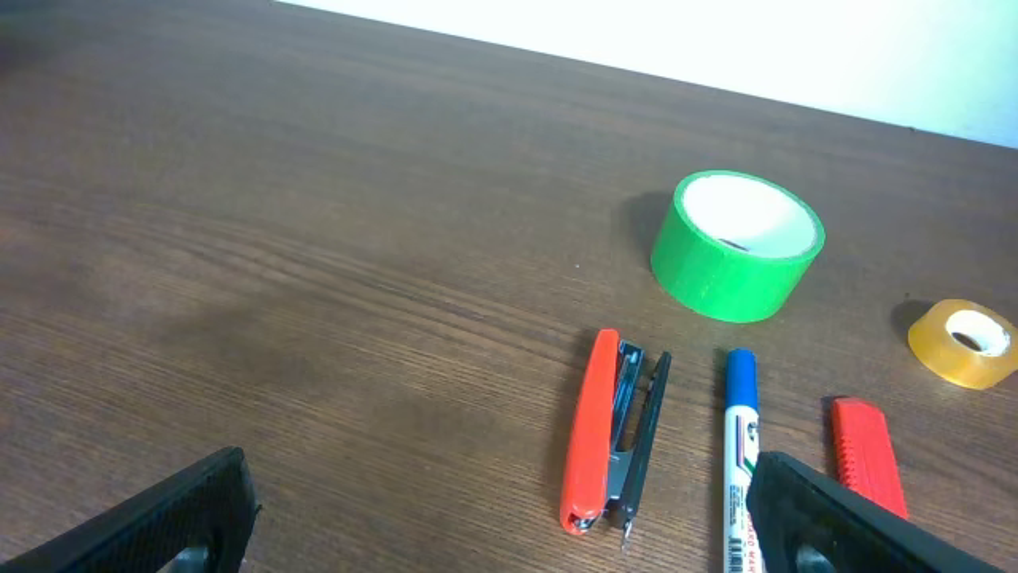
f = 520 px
A caption banner slides in from one edge of the photo. From which edge, top or bottom, must it come to cover the green tape roll near (743, 265) before the blue pen near (737, 467)?

Top

Approaching the smaller amber tape roll near (963, 339) to sweep it apart from the green tape roll near (743, 265): come at it from the left or right, in camera terms?

Left

If the blue pen near (737, 467) were slid straight toward the smaller amber tape roll near (963, 339), would it move left or right across the image?

Right

To slide the green tape roll near (743, 265) away from the centre of the photo, which side of it should you push on, left or right?

Left

